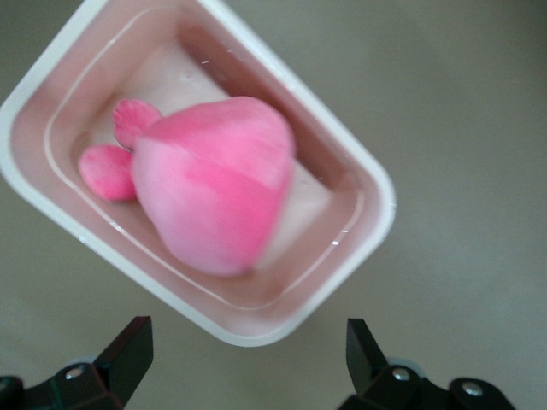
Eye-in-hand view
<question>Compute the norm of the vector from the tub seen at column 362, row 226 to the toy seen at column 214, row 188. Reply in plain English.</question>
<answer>16.9 cm</answer>
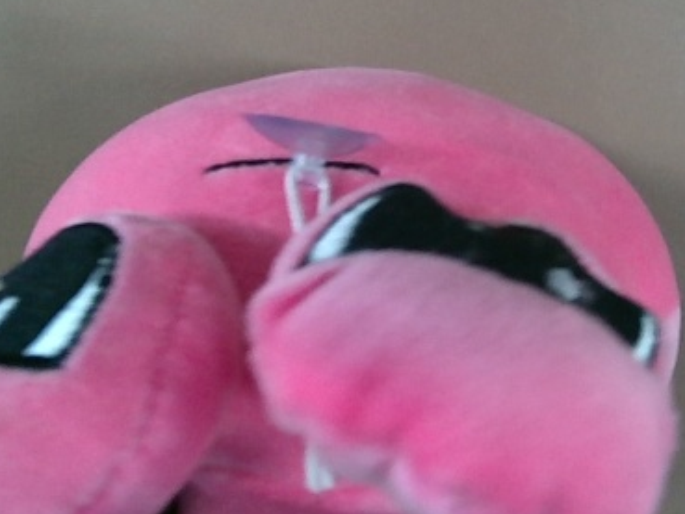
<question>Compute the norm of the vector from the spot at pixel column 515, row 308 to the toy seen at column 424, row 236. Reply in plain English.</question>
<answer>2.4 cm</answer>
